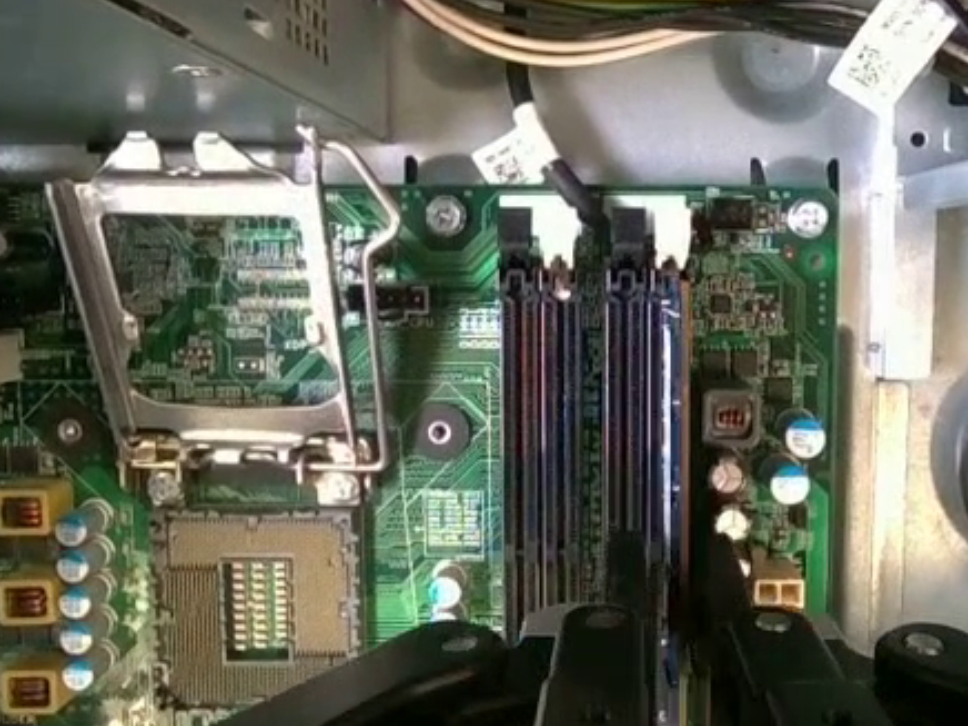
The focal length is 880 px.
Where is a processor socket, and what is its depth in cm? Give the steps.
Location: (256, 602)
Edge pixels: (160, 609), (356, 609)
Size in pixels = 356 − 160 = 196 px
Real size ≈ 4.0 cm
Distance from the camera = focal length × real size / size in pixels = 880 × 4.0 / 196 = 18.0 cm
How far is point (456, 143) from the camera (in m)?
0.182
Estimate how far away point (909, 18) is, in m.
0.146
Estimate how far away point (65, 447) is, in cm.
17.6
